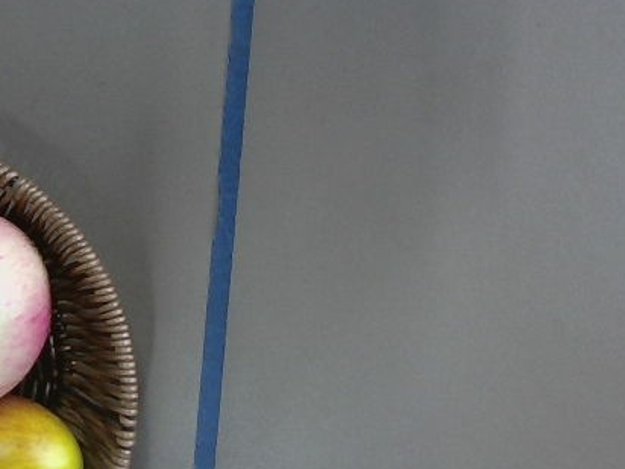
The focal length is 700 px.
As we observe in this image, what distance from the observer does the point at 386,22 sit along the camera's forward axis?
324 millimetres

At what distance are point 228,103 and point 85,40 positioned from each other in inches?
2.85

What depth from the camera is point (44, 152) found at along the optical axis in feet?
1.040

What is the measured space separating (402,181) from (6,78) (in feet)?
0.624

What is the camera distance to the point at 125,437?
0.286m

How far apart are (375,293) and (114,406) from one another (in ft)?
0.420

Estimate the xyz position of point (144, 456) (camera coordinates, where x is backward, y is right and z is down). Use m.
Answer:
(-0.331, -0.079, 0.105)

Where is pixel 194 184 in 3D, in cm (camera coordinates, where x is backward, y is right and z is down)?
(-32.3, -5.5, -2.3)

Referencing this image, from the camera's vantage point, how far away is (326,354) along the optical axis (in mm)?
334

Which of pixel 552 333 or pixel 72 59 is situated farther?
pixel 552 333

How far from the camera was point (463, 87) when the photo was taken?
32.9 cm

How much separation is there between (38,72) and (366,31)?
153 mm

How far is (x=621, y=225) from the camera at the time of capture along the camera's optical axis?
1.112ft

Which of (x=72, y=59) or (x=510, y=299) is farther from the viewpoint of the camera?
(x=510, y=299)

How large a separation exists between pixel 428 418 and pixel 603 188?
0.441ft

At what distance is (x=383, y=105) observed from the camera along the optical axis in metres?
0.327

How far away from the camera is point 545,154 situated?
33.4cm

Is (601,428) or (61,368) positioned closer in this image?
(61,368)

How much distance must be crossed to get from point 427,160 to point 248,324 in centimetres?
11.3

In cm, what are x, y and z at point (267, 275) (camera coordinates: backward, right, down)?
(-32.9, -2.1, 1.9)

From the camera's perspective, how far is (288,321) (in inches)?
13.06
